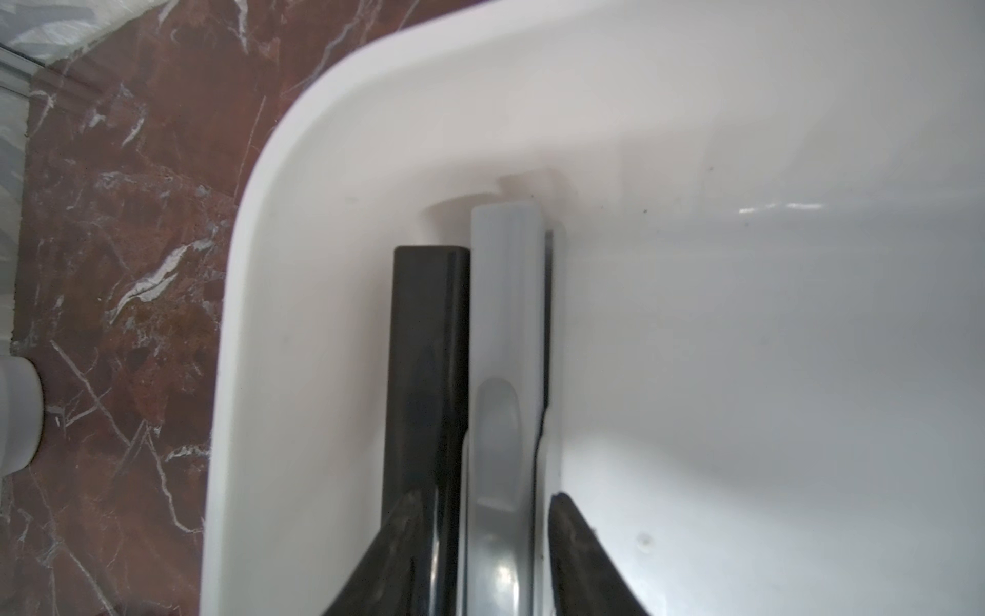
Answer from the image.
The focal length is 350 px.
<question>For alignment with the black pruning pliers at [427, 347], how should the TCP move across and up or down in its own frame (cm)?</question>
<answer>It's 1.8cm left and 3.0cm up.</answer>
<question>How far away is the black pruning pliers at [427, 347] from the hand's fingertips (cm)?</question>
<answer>About 4.5cm from the black pruning pliers at [427, 347].</answer>
